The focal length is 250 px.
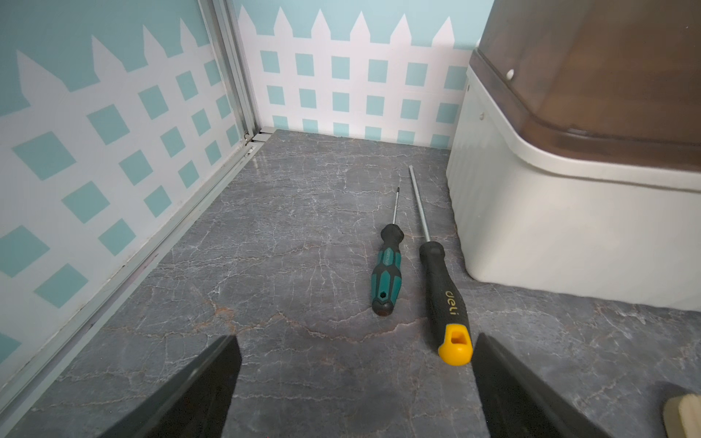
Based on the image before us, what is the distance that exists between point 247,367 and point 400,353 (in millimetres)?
113

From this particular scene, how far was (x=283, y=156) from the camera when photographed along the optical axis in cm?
37.3

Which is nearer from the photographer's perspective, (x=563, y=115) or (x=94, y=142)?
(x=563, y=115)

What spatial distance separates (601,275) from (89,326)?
16.46 inches

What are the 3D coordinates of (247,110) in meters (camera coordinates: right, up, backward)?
(-0.191, 0.172, -0.438)

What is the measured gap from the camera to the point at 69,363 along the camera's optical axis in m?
0.177

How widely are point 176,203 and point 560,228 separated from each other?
44.3 centimetres

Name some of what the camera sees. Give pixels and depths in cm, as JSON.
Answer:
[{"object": "brown lid", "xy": [584, 88], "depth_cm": 11.5}, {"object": "green-handled screwdriver", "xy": [387, 265], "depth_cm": 21.1}]

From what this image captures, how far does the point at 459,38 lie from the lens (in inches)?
13.44

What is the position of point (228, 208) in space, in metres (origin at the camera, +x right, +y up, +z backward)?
(-0.150, 0.005, -0.291)

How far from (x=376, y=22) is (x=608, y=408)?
17.40 inches

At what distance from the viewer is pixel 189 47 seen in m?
0.340

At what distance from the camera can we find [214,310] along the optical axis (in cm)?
20.7

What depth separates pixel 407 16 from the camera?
13.25 inches

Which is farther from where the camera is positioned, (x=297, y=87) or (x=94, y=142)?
(x=297, y=87)

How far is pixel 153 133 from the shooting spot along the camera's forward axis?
1.010ft

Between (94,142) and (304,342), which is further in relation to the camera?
(94,142)

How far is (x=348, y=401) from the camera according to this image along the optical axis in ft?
0.544
